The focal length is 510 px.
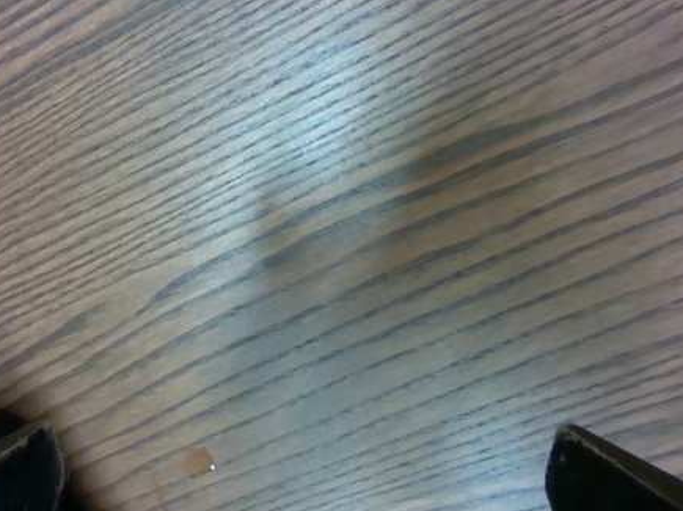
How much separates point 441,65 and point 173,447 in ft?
0.574

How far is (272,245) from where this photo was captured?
0.589 feet

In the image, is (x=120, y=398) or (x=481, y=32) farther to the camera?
(x=120, y=398)

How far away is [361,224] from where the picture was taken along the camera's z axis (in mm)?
176

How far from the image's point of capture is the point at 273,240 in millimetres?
179

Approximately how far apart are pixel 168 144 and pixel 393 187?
7.9 cm

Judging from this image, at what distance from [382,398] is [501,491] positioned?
58 mm

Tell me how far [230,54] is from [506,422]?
6.34 inches

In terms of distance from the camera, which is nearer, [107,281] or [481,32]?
[481,32]

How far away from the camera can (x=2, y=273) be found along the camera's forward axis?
7.49 inches

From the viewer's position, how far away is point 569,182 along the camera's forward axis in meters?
0.168

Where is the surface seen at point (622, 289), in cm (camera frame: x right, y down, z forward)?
(9.2, 1.1, 17.4)

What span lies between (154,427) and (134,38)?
147mm

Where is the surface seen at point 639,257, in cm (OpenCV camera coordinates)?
(9.6, 0.1, 17.2)

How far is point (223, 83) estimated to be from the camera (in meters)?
0.168

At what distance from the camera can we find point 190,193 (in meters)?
0.177

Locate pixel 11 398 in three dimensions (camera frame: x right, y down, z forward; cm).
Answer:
(-14.0, 6.1, 20.3)

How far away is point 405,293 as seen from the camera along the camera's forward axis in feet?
0.591

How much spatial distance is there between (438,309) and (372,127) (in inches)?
2.61

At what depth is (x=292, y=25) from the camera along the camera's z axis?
0.534ft
